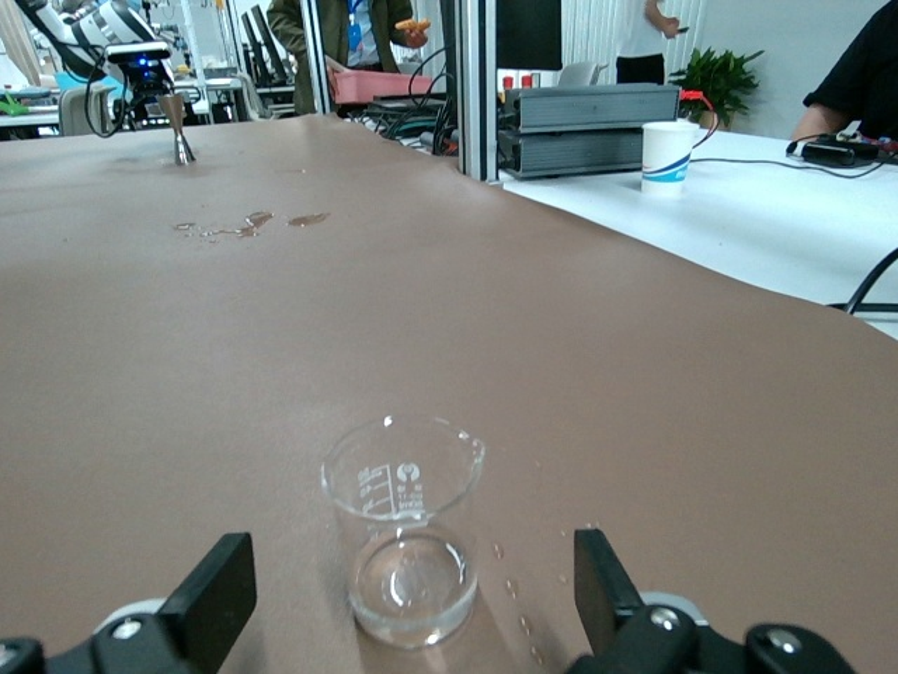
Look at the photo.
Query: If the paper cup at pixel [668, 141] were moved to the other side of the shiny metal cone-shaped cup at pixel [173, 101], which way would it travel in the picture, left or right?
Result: left
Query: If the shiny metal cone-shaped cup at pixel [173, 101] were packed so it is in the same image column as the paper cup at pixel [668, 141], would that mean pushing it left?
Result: no
